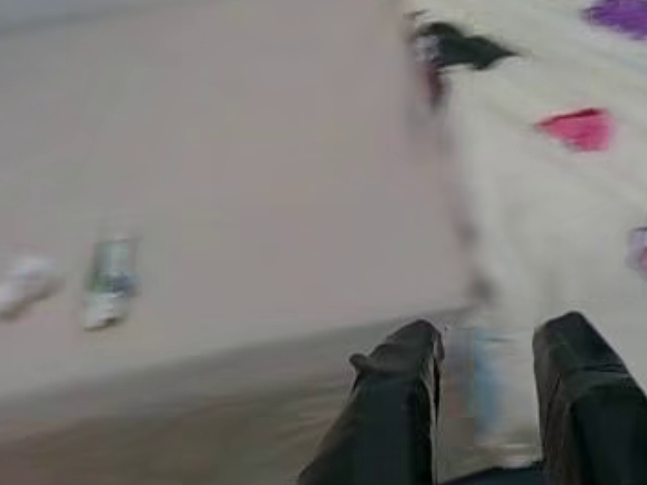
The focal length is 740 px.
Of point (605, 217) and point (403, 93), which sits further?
point (403, 93)

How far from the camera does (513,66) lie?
802 mm

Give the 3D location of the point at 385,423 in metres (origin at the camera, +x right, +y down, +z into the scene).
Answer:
(0.006, 0.019, 0.076)

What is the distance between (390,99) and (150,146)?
0.309m

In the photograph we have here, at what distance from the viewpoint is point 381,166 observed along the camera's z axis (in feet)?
2.650

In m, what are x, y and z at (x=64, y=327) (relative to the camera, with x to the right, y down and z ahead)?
(-0.247, 0.082, 0.746)

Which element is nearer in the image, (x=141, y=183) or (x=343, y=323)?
(x=343, y=323)

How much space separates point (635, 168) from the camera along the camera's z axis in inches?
24.82

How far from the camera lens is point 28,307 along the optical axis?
0.785m

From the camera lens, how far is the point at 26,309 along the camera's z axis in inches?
30.80

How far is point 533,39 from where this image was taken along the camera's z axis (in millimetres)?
847

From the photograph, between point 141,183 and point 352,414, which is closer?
point 352,414

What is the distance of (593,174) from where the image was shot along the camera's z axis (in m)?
0.634

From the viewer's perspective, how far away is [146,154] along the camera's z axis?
952 millimetres

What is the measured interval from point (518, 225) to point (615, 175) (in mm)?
107

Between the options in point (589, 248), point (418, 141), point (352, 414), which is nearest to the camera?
point (352, 414)

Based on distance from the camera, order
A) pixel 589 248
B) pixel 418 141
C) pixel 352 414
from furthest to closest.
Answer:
pixel 418 141
pixel 589 248
pixel 352 414

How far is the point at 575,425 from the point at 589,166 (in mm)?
615

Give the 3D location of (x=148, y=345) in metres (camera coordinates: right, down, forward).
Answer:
(-0.158, 0.095, 0.697)

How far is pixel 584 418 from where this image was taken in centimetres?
7.3

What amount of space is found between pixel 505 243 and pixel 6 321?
1.651 ft

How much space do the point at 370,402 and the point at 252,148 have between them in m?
0.839

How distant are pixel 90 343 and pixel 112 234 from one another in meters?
0.162
